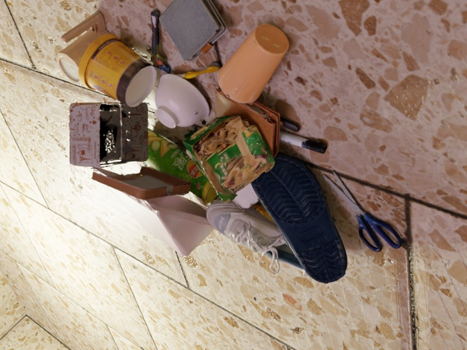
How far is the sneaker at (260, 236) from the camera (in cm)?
122.2
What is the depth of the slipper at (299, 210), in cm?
113.8
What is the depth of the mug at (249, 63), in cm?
100.0
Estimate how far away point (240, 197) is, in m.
1.190
